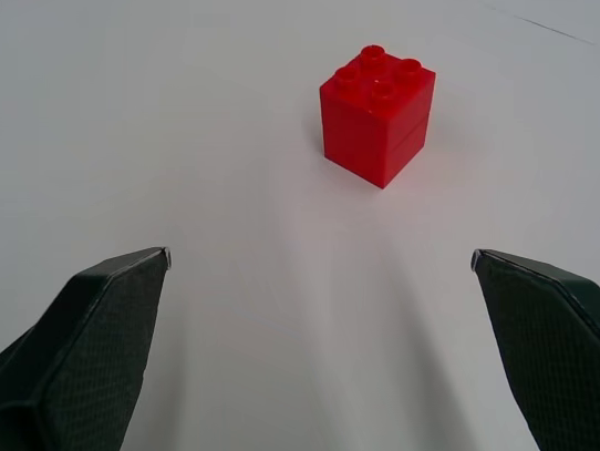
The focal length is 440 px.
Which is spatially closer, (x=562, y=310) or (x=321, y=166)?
(x=562, y=310)

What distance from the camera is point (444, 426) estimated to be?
126 mm

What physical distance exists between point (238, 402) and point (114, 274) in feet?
0.253

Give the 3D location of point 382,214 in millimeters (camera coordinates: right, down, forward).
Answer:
(33, -4, 173)

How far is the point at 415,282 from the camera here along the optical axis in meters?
0.153

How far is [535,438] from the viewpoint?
77mm

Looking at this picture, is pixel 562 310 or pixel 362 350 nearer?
pixel 562 310

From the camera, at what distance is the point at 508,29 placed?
238mm

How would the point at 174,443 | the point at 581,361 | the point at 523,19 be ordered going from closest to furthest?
the point at 581,361 → the point at 174,443 → the point at 523,19

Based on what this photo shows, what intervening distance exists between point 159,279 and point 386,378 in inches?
3.09

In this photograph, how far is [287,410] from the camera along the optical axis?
0.435 ft

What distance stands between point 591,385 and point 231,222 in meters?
0.137

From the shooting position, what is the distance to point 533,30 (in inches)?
9.28

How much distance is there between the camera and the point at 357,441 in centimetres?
12.7

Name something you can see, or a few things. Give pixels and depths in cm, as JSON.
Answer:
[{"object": "red cube", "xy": [378, 112], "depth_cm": 15.5}]

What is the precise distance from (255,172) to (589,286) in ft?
0.474

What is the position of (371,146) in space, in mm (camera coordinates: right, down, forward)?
(27, -30, 167)

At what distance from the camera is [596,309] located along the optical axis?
0.219 ft
